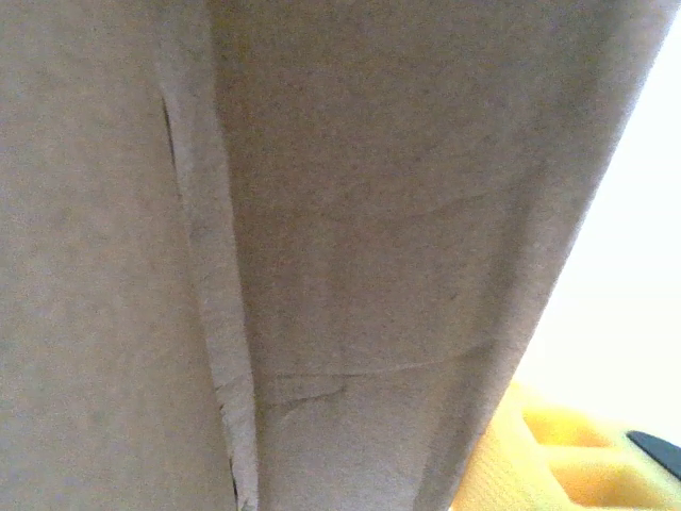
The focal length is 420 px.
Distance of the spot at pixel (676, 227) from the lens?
247 mm
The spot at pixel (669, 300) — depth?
242 mm
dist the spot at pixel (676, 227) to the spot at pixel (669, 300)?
44 mm
